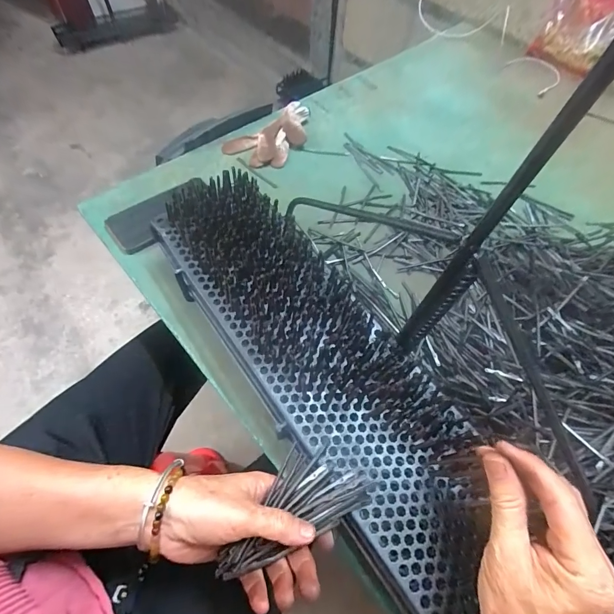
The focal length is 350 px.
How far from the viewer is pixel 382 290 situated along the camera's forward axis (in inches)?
19.68

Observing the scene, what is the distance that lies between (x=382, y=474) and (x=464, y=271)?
18.6cm

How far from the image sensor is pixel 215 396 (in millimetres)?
1083

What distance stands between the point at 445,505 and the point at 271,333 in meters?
0.221

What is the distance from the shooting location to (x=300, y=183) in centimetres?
59.6

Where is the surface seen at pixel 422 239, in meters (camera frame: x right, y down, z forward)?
(0.181, -0.105, 0.553)

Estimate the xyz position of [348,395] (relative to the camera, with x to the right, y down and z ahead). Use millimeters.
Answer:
(40, 85, 338)

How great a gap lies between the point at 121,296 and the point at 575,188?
1.209 metres

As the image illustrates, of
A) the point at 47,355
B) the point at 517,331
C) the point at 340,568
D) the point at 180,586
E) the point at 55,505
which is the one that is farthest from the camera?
the point at 47,355

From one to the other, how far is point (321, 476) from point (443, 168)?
576 mm

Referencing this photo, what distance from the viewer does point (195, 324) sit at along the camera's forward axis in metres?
0.451

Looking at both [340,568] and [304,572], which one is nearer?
[304,572]

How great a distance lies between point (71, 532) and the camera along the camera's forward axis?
26.3cm

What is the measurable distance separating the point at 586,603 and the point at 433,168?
0.614 meters

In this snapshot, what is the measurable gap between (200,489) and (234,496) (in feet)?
0.084

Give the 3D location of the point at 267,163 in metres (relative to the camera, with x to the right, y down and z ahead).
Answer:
(-0.068, -0.248, 0.610)

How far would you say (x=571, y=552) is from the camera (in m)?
0.195

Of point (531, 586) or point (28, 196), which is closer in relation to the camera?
point (531, 586)

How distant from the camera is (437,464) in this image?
312mm

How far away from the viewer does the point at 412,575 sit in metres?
0.273

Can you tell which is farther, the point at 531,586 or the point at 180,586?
the point at 180,586

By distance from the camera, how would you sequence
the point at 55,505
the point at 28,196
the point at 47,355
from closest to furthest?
the point at 55,505 → the point at 47,355 → the point at 28,196

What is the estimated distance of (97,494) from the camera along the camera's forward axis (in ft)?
0.859
